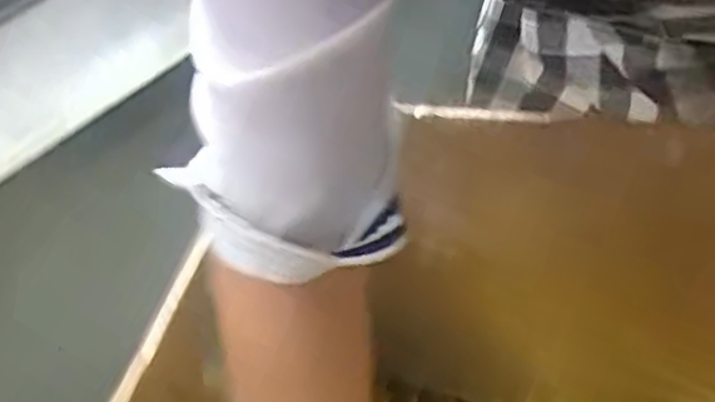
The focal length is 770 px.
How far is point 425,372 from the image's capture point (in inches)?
23.66

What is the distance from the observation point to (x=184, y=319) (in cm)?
40.5

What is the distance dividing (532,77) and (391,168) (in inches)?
14.25

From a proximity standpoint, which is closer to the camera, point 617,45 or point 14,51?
point 617,45

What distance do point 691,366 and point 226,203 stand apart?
39.4 centimetres

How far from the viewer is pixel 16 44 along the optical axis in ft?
2.632

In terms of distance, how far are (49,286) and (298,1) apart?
75.9 cm

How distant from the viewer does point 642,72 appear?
23.92 inches

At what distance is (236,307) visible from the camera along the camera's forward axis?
36.9cm

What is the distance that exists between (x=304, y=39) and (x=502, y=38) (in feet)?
1.495

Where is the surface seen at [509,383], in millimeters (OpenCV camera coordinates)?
(110, 138, 601)

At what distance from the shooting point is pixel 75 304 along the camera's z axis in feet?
3.196

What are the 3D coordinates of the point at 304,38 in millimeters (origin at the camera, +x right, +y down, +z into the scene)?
(-21, -61, 296)

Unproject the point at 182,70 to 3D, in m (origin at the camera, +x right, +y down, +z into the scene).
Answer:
(-0.186, -0.137, 0.796)

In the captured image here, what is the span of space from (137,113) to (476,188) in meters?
0.364

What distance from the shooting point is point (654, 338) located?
589 millimetres

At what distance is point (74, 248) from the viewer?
956 millimetres

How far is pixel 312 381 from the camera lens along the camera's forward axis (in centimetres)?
37.3

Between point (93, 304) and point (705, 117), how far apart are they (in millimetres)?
751
